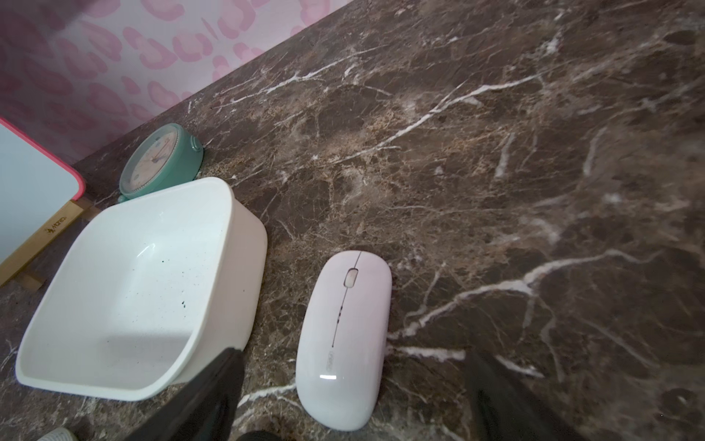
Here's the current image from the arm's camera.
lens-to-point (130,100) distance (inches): 22
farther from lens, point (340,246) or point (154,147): point (154,147)
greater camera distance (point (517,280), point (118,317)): point (118,317)
